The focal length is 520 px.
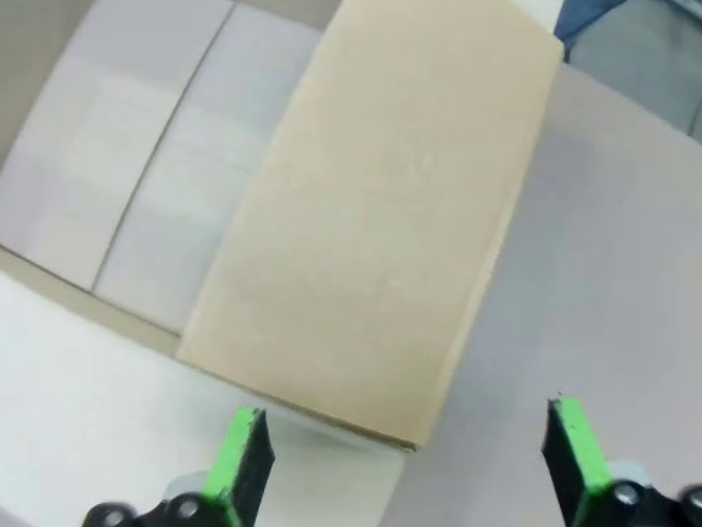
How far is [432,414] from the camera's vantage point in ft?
0.782

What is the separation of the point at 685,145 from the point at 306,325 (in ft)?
1.229

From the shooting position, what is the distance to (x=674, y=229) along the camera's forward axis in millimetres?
372

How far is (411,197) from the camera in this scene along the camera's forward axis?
23.5 centimetres

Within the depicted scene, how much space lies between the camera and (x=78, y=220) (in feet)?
1.120

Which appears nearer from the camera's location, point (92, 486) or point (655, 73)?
point (92, 486)

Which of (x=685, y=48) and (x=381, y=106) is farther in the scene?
(x=685, y=48)

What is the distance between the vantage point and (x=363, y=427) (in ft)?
0.746

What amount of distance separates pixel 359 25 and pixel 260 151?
14.8 cm

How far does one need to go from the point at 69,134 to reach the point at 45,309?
17.3 centimetres

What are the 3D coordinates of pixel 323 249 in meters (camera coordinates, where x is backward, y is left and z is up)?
(-0.222, 0.012, 0.006)

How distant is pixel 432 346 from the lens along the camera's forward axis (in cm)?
23.8

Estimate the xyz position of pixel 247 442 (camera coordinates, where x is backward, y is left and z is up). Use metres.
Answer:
(-0.131, 0.028, -0.047)

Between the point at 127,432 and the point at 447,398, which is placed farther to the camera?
the point at 447,398

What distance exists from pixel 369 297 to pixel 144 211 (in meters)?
0.199

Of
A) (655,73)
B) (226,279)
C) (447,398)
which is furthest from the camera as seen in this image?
(655,73)

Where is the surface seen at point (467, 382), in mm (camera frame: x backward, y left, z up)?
(-348, -80, -83)

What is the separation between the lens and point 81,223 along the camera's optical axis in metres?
0.341

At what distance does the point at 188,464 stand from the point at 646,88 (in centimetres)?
158.4

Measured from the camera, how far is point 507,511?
339mm

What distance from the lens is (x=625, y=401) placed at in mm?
353

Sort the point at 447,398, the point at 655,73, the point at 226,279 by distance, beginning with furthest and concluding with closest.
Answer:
the point at 655,73
the point at 447,398
the point at 226,279
